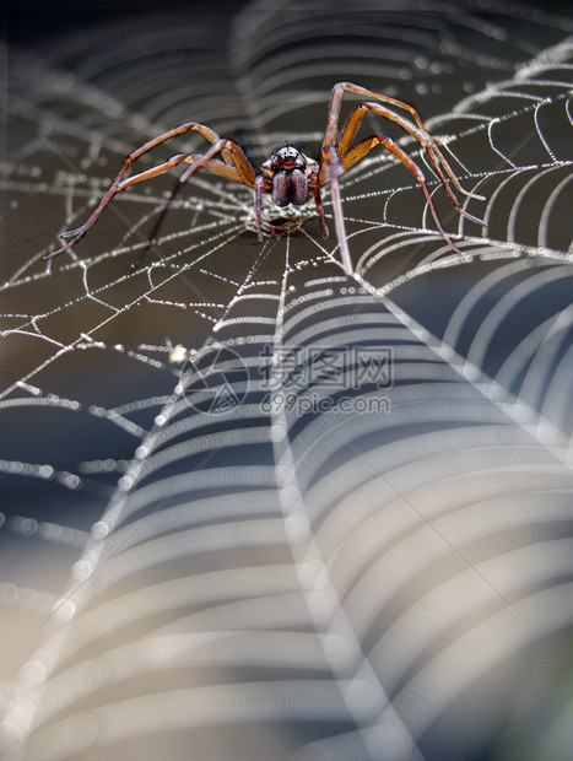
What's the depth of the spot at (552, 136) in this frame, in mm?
~115 millimetres
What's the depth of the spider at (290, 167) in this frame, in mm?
~110 millimetres
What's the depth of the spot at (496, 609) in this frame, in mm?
~76 millimetres
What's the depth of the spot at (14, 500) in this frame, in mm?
~86 millimetres
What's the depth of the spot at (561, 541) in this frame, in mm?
~78 millimetres
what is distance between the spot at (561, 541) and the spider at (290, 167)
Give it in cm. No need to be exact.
~5 centimetres
